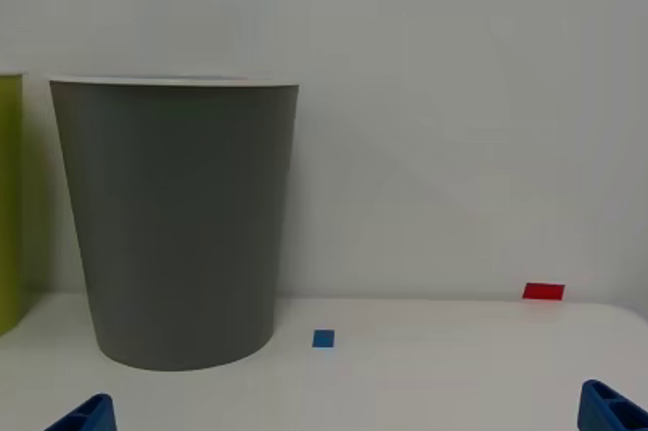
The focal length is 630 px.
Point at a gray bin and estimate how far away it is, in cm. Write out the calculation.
Location: (177, 216)
Edges: (77, 222), (281, 226)
Apparent size = sqrt((281 - 77)**2 + (226 - 222)**2) = 204 px
Actual size ~ 16.3 cm
Depth = focal length * actual size / apparent size = 630 * 16.3 / 204 = 50.3 cm
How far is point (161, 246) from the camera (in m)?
0.475
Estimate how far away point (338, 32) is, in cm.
61.3
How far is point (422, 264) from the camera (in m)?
0.689
